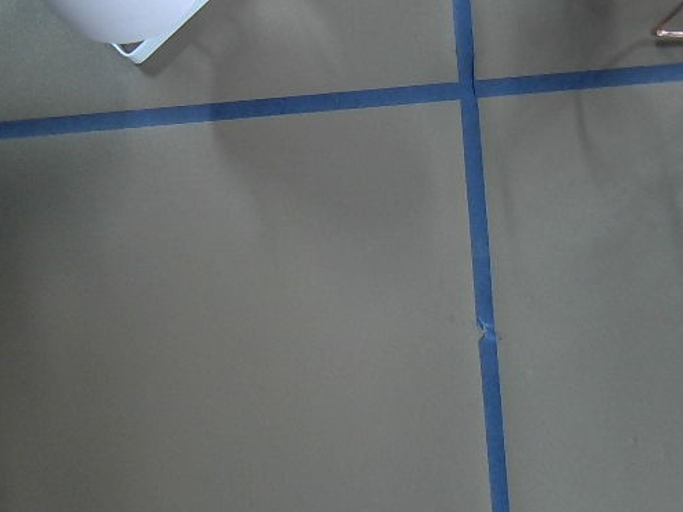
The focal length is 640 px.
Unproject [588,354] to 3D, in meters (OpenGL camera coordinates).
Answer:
(0.139, -0.055, -0.354)

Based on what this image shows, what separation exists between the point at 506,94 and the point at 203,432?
257mm

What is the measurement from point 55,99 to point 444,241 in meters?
0.235

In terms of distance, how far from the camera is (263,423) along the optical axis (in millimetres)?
366

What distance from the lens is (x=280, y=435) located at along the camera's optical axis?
0.365 metres

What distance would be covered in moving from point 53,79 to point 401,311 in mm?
238

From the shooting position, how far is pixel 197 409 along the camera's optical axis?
14.50 inches

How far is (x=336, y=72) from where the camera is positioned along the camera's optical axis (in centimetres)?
36.1

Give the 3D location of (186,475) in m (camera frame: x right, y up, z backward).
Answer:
(-0.089, -0.126, -0.369)

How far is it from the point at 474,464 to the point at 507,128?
0.190 m

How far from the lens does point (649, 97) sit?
13.79 inches

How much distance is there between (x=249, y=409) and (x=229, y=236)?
0.327 ft

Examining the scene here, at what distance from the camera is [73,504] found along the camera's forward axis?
374mm

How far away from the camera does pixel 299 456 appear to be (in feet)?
1.197

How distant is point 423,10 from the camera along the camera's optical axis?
358mm

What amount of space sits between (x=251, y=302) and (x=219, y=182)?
2.76 inches

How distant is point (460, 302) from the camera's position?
1.175 ft

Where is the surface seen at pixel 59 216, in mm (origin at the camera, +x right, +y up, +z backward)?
(-160, 22, -372)
